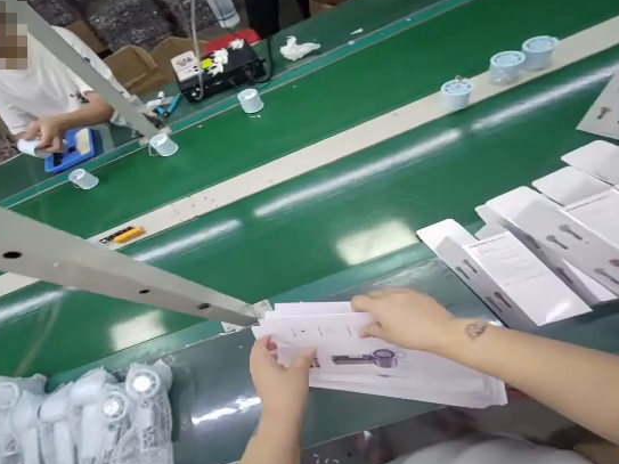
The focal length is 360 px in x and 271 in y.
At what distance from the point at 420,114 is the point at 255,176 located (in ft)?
1.267

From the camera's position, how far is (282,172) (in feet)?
2.629

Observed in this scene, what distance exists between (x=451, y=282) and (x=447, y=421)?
2.371 feet

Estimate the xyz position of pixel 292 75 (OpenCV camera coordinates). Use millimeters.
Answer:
(-50, -533, 946)

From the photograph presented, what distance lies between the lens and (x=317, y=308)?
56.2 cm

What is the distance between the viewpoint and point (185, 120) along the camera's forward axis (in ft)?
3.239

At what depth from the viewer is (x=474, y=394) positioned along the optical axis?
521mm

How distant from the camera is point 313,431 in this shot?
924mm

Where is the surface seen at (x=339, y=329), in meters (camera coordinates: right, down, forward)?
(0.040, 0.181, 0.507)

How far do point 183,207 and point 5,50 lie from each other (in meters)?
0.747

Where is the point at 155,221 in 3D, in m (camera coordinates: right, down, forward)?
(-0.367, -0.035, 0.808)

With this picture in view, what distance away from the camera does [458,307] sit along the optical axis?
0.603m

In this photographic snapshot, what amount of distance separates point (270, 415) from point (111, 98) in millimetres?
956

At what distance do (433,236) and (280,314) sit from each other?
31.9cm

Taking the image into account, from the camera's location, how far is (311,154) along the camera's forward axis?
0.798m

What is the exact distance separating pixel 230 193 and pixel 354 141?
30.7cm

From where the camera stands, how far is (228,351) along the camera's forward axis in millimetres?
632

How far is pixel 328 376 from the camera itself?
1.796ft
